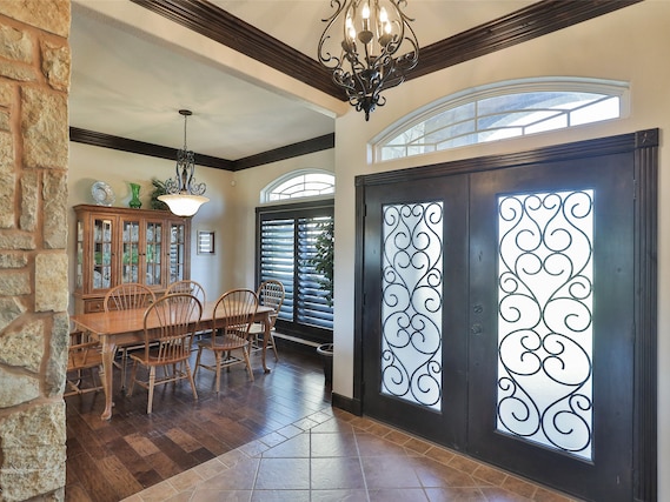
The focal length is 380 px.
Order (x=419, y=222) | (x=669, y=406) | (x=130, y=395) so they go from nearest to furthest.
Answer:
(x=669, y=406) → (x=419, y=222) → (x=130, y=395)

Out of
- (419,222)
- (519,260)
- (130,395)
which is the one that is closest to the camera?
(519,260)

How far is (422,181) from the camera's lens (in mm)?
2962

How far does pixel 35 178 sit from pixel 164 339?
98.9 inches

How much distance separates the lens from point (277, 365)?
4.81 meters

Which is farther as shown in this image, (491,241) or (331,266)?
(331,266)

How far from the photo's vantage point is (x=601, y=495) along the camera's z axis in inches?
87.7

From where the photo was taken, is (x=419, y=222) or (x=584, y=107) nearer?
(x=584, y=107)

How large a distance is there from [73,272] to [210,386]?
2.41 metres

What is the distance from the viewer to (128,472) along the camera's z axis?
2441 millimetres

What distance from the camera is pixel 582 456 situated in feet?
7.54

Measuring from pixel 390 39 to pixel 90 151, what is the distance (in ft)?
15.5

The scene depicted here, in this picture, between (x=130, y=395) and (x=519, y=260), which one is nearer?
(x=519, y=260)

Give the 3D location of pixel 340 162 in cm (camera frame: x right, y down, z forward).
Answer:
(5, -81, 351)

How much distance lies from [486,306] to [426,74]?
1800 mm

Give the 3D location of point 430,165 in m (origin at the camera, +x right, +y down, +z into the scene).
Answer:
(0.72, -0.65, 2.92)

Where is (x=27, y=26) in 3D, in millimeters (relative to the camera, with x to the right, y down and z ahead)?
(-997, -729, 1207)

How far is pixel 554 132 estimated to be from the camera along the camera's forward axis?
7.87 ft

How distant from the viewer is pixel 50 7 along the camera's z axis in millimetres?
1256

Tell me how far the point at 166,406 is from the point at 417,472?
2.29 meters

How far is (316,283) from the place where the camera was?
17.2 ft

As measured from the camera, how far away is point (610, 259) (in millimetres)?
2212

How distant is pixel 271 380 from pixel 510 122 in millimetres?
3395
